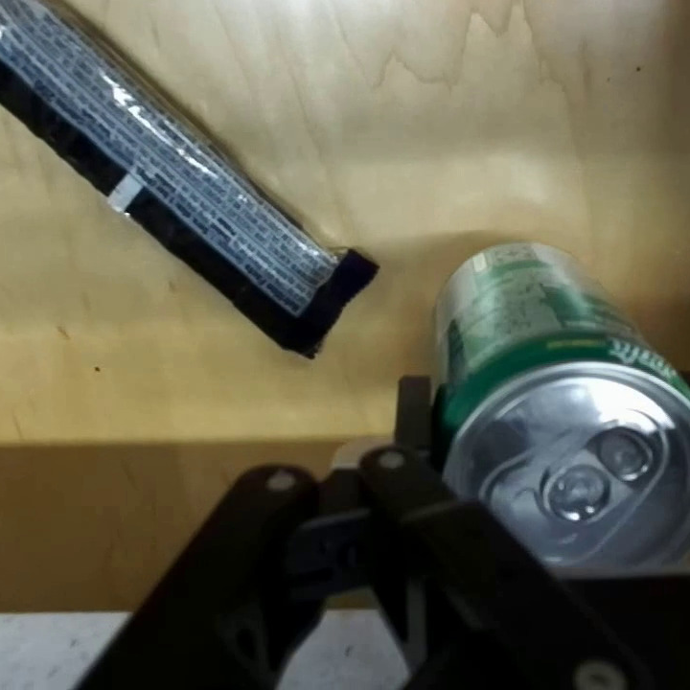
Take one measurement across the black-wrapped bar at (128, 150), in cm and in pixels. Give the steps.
Physical size ≈ 3.7 cm
Endpoints: (97, 189), (171, 99)
Size in pixels = √((171 - 97)² + (189 - 99)²) = 117 px
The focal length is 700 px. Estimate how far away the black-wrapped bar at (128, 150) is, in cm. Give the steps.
Distance from the camera = focal length × physical size / size in pixels = 700 × 3.7 / 117 = 22.1 cm
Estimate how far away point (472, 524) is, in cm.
9.8
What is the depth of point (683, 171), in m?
0.242
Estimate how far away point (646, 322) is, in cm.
26.3
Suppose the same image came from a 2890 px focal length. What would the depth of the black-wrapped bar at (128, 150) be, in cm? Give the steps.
Distance from the camera = focal length × physical size / size in pixels = 2890 × 3.7 / 117 = 91.4 cm
